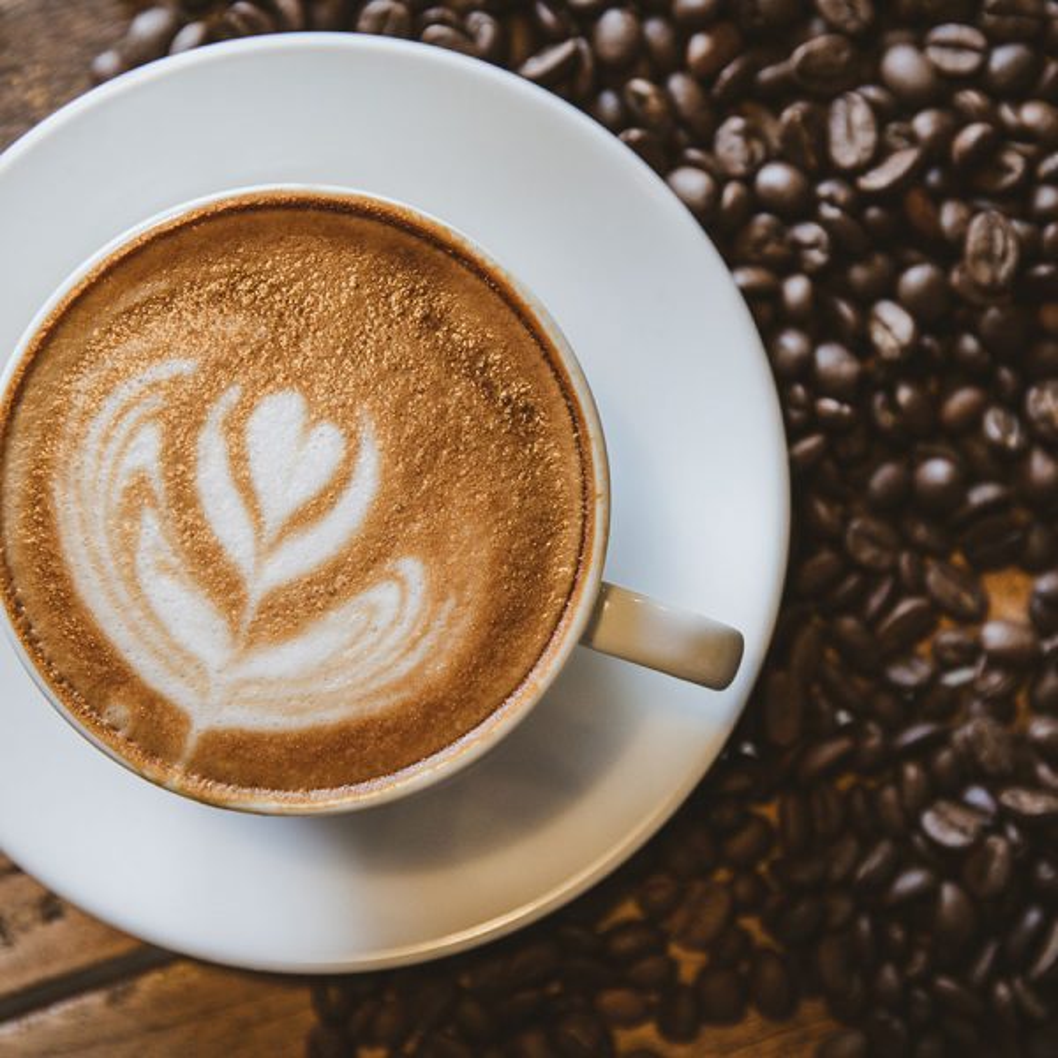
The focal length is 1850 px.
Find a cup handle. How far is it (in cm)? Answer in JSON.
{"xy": [663, 637], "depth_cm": 25.5}
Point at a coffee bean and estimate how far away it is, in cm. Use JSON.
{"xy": [991, 251], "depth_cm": 31.1}
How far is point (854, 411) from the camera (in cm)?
31.2
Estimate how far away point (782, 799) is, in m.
0.312
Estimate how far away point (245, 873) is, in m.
0.282
